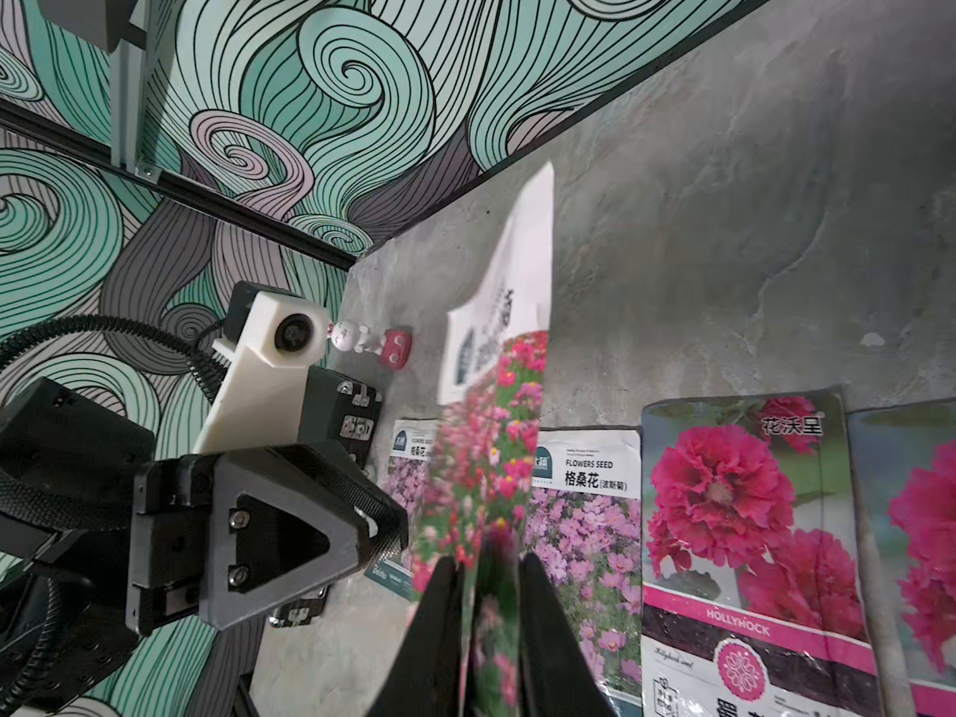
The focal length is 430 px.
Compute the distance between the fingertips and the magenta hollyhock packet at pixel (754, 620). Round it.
about 0.20m

